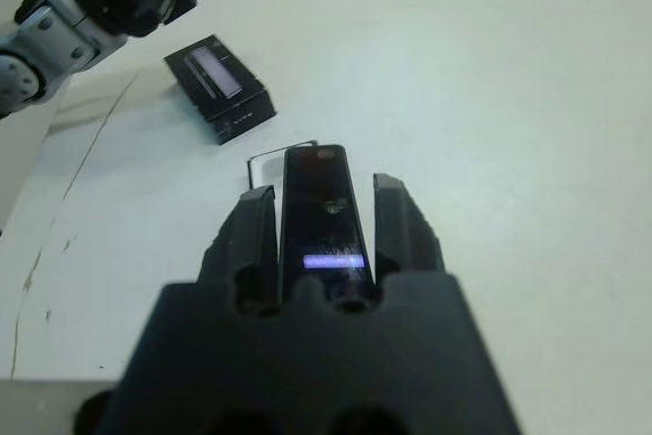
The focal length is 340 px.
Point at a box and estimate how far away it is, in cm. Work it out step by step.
Pixel: (232, 99)
Edge pixels: (194, 104), (246, 68)
Size in the image = sqrt((246 - 194)^2 + (104 - 68)^2) = 63 px
Actual size ≈ 5.1 cm
Depth = focal length * actual size / size in the image = 340 * 5.1 / 63 = 27.5 cm
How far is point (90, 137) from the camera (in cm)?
29.9
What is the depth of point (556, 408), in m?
0.14
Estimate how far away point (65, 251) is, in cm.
23.2
